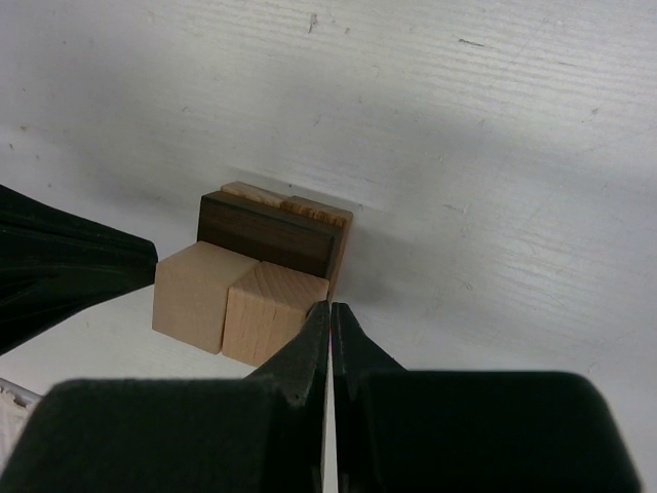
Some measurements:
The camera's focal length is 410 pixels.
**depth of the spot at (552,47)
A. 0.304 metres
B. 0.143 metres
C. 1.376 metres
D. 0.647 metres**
B. 0.143 metres

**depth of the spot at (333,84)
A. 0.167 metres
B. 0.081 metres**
A. 0.167 metres

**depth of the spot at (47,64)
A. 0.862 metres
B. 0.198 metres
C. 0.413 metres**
B. 0.198 metres

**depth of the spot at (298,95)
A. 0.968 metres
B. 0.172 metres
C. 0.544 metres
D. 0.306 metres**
B. 0.172 metres

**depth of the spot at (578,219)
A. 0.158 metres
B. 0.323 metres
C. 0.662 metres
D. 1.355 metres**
A. 0.158 metres

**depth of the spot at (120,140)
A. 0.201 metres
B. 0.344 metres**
A. 0.201 metres

